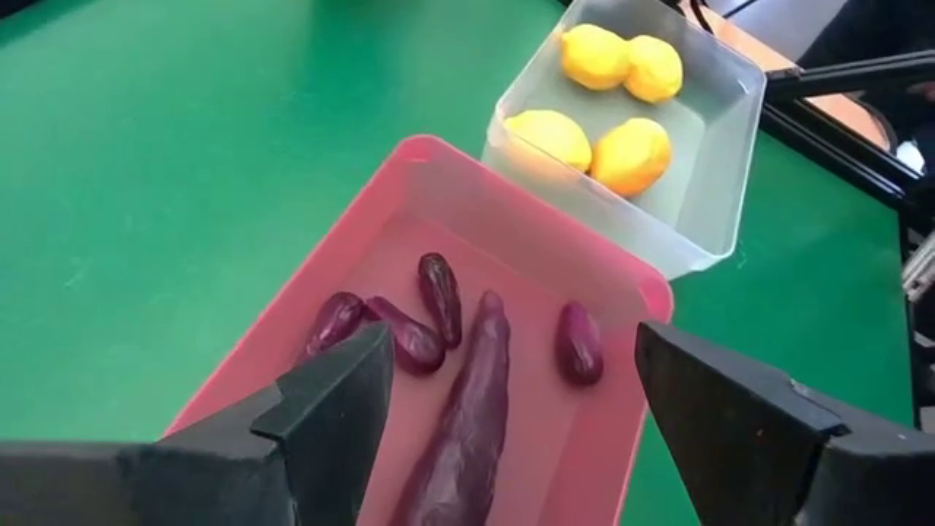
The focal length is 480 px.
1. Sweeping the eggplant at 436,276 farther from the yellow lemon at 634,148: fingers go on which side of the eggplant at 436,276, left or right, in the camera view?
right
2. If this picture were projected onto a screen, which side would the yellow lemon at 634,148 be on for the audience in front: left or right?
right
